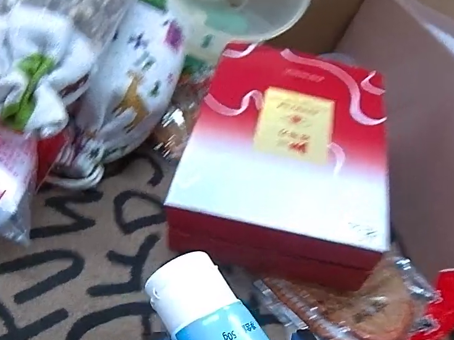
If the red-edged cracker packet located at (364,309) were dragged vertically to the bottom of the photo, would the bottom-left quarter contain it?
No.
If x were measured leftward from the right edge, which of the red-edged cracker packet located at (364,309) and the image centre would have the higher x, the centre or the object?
The centre.
